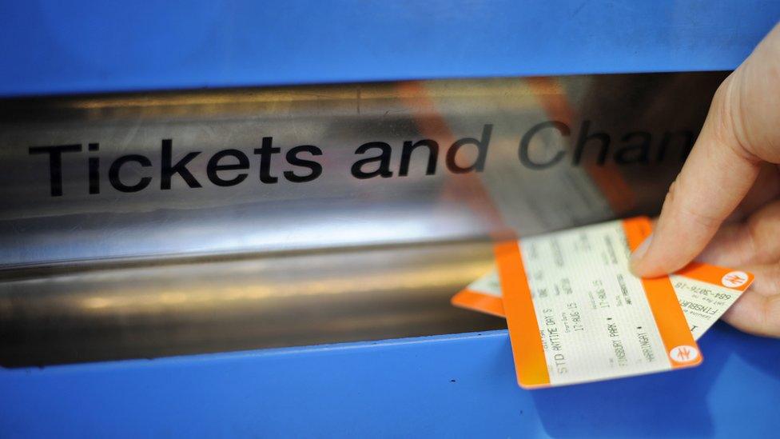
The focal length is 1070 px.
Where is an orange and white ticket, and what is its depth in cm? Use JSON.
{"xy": [686, 284], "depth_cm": 33.0}
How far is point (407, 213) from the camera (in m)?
0.361
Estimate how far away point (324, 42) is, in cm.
29.8
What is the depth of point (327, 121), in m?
0.325
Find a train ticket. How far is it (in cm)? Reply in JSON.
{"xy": [590, 307], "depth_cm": 33.0}
